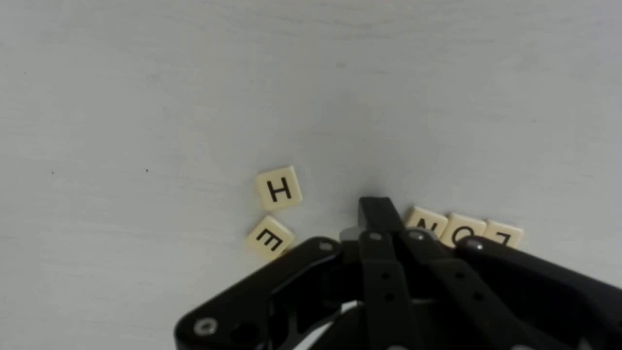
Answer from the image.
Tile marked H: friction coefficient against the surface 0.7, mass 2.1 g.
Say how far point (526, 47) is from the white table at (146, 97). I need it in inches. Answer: 6.4 inches
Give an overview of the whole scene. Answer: A black gripper reaches in from the bottom edge over a pale grey-white surface. Two cream letter tiles, showing H and E, lie to the left of its tip, and a row of similar tiles sits to the right, partly hidden by the gripper. The rest of the surface is mostly bare.
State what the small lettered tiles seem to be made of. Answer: Plastic or painted wood
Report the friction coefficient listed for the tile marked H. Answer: The friction coefficient listed for the H tile is 0.7.
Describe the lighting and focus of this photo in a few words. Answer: Dim, even light; slightly soft focus
